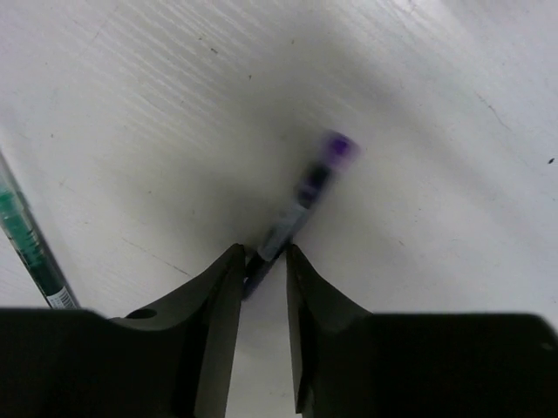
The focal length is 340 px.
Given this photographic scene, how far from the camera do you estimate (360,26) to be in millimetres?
101

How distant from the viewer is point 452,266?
0.145 metres

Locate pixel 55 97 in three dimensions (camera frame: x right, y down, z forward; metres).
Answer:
(-0.079, -0.042, 0.120)

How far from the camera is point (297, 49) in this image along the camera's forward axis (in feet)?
0.348

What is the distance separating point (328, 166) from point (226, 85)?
0.148ft

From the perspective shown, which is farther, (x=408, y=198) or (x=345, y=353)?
(x=408, y=198)

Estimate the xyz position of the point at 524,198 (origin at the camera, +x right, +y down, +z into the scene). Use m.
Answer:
(0.092, -0.006, 0.126)

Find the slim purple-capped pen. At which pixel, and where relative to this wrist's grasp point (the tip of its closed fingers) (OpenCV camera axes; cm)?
(301, 196), offset (1.5, -2.3, -1.9)

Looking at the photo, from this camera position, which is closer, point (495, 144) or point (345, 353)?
point (345, 353)

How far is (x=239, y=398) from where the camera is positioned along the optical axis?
210 millimetres

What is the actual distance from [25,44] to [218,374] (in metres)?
0.122

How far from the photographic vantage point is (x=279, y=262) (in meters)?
0.151

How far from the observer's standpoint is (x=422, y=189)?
0.128m

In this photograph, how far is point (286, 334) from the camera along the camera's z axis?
175 millimetres

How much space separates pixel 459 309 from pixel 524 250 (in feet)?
0.128

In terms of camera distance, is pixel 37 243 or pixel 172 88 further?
pixel 37 243

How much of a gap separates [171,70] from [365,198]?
0.271ft

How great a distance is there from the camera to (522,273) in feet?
0.473
